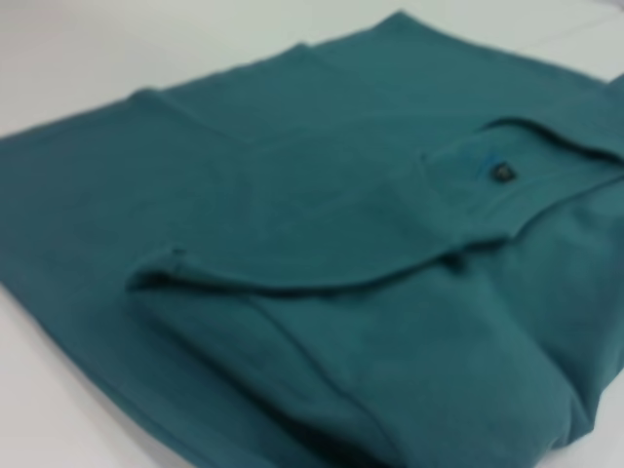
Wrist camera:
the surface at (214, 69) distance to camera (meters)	0.572
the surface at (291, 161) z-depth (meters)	0.423
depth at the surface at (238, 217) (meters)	0.363
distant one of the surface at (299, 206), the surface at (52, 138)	surface at (52, 138)
